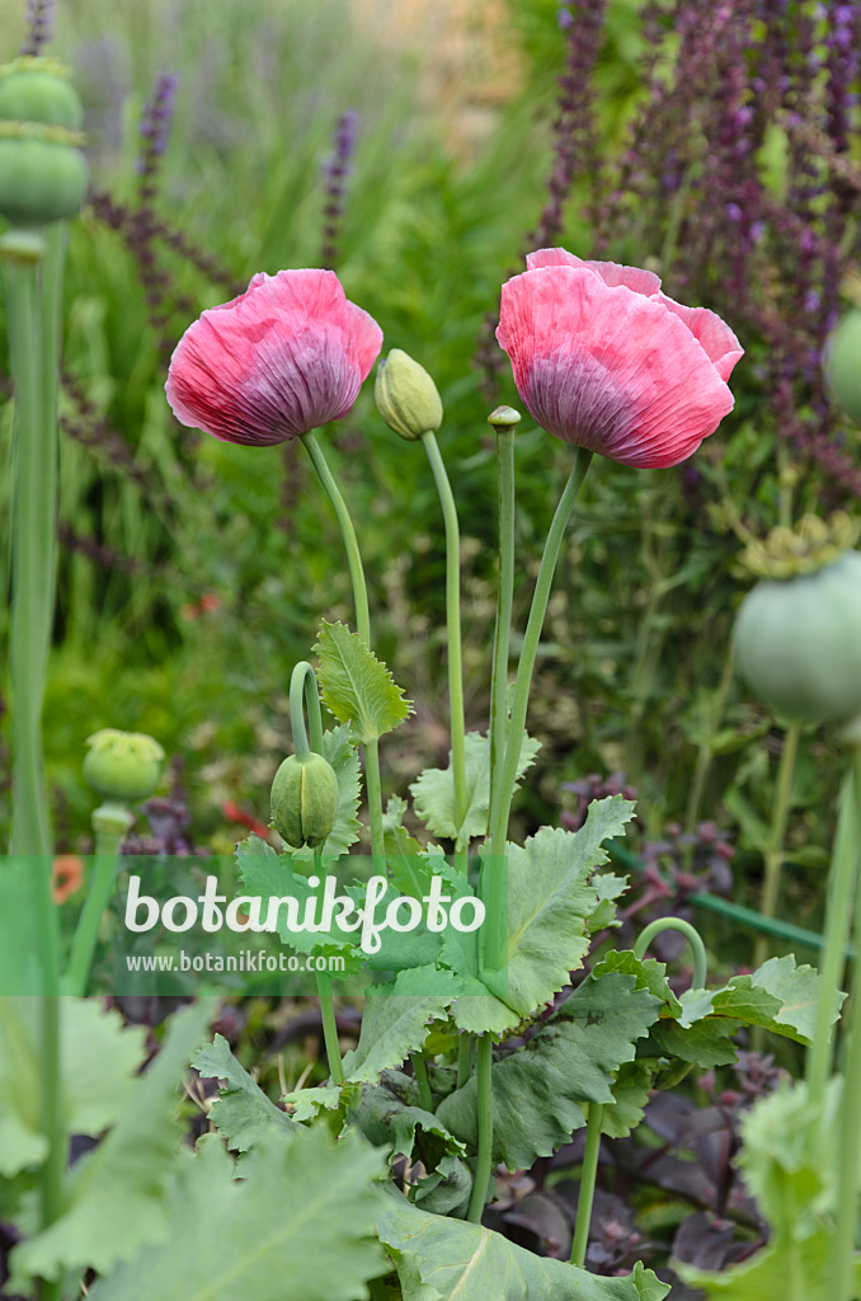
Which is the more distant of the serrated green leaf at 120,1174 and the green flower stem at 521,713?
the green flower stem
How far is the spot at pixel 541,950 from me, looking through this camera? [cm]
roughly 69.5 centimeters
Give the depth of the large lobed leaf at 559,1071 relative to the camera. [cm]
roughly 70.3 centimeters
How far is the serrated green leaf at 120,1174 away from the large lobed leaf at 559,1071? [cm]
roughly 22.3 centimeters
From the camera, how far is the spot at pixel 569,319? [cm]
roughly 65.8 centimeters
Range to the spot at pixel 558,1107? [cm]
roughly 69.8 centimeters
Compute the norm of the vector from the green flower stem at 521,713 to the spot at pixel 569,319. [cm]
roughly 14.1 centimeters
